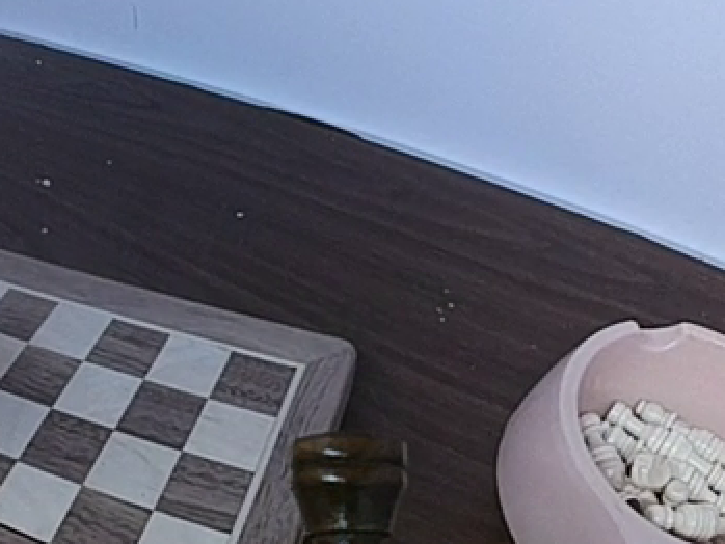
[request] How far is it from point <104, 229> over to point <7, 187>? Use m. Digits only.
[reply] 0.092
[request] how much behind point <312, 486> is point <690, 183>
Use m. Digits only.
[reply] 0.372
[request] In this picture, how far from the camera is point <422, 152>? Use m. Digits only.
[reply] 0.546
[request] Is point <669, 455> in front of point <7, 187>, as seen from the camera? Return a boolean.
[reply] true
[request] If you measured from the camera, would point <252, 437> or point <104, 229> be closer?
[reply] point <252, 437>
